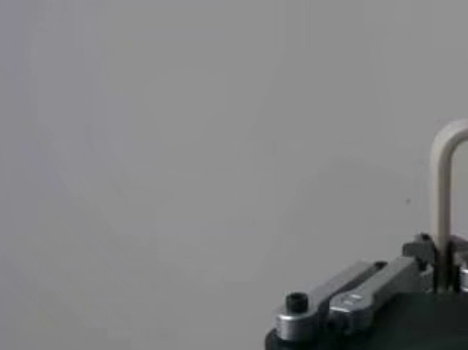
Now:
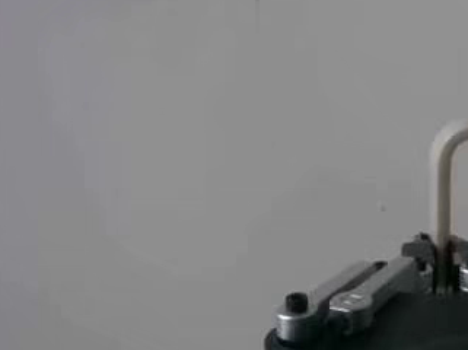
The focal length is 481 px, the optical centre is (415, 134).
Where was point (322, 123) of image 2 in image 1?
[360, 115]
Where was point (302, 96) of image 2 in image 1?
[342, 87]
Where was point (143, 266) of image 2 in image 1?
[167, 237]
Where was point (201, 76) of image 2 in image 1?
[245, 57]
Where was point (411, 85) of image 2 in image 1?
[451, 87]
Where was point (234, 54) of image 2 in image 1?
[279, 39]
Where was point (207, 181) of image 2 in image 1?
[240, 161]
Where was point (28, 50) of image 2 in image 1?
[75, 13]
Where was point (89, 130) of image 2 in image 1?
[128, 98]
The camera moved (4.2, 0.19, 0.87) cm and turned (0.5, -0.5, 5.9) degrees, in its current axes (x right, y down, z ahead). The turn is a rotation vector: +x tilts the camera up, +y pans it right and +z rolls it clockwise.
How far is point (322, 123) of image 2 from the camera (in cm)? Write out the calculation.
Match in image 1: (360, 115)
Lens distortion: small
Without the rotation = (360, 115) rotated by (-0.5, 0.5, -5.9) degrees = (363, 125)
Shift in x = 363 - 322 = 41 px
Pixels from centre = 363 - 415 = -52 px
Depth = (focal length * move right - pixels from centre * move ahead) / shift = (481 * 4.2 - (-52) * 0.87) / 41 = (2020.2 - (-45.24)) / 41 = 2065.44 / 41 = 50.4 cm
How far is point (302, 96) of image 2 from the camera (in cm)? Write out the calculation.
Match in image 1: (342, 87)
Lens distortion: small
Without the rotation = (342, 87) rotated by (-0.5, 0.5, -5.9) degrees = (342, 99)
Shift in x = 342 - 302 = 40 px
Pixels from centre = 342 - 415 = -73 px
Depth = (focal length * move right - pixels from centre * move ahead) / shift = (481 * 4.2 - (-73) * 0.87) / 40 = (2020.2 - (-63.51)) / 40 = 2083.71 / 40 = 52.1 cm
